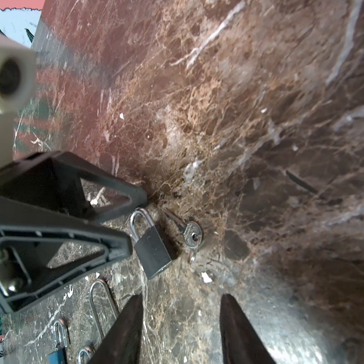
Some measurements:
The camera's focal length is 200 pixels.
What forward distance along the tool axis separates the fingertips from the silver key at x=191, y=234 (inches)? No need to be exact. 2 inches
